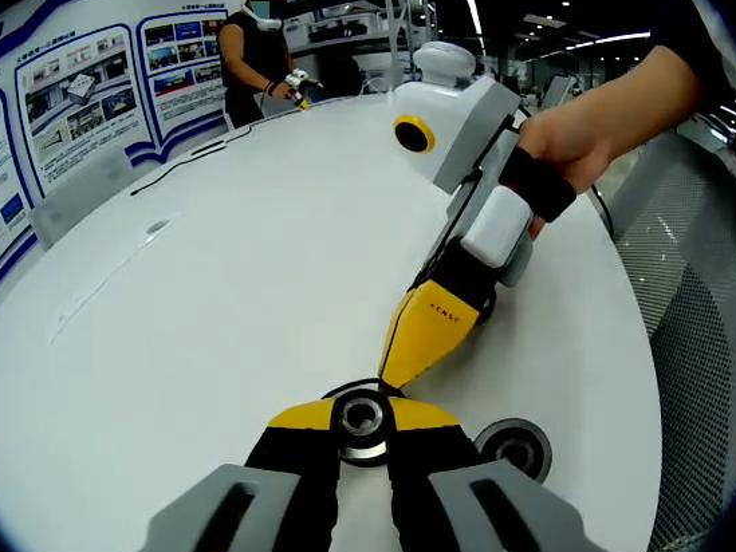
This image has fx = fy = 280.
Input: closer to camera: the wheel at 363,417 or the spot at 207,144?
Output: the wheel at 363,417
Input: Estimate how far from the lens the person at 252,48 is.
Output: 0.944m
Input: How far from the spot at 251,349 is the wheel at 363,417?
Output: 0.093m
